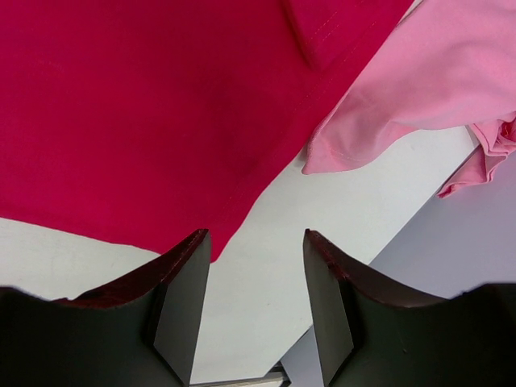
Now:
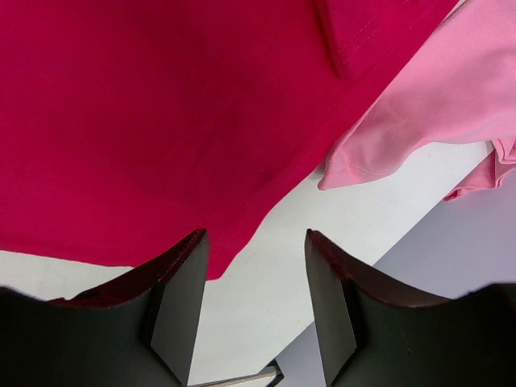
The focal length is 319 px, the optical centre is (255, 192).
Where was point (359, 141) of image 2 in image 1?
[336, 127]
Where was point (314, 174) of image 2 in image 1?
[298, 160]
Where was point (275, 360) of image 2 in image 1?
[280, 363]
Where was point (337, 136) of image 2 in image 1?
[315, 123]
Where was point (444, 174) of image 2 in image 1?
[432, 167]
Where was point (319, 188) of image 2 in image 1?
[303, 172]
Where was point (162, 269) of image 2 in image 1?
on the gripper
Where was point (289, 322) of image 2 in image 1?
[291, 319]
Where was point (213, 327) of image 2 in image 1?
[214, 318]
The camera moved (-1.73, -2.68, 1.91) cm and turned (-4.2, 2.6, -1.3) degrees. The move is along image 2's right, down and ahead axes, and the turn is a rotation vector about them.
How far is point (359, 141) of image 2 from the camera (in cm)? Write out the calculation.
Same point in image 1: (336, 127)
Lens distortion: small
Corrected for the turn = (336, 127) rotated by (4.2, -2.6, 1.3) degrees = (324, 105)
Shift in y = 105 - 141 = -36 px
Pixels from centre = 105 - 192 = -87 px
Depth = (focal length * move down - pixels from centre * move ahead) / shift = (319 * (-2.68) - (-87) * 1.91) / (-36) = (-854.92 - (-166.17)) / (-36) = -688.75 / (-36) = 19.1 cm
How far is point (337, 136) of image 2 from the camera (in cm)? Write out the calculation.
Same point in image 1: (315, 123)
Lens distortion: small
Corrected for the turn = (315, 123) rotated by (4.2, -2.6, 1.3) degrees = (303, 100)
Shift in y = 100 - 136 = -36 px
Pixels from centre = 100 - 192 = -92 px
Depth = (focal length * move down - pixels from centre * move ahead) / shift = (319 * (-2.68) - (-92) * 1.91) / (-36) = (-854.92 - (-175.72)) / (-36) = -679.2 / (-36) = 18.9 cm
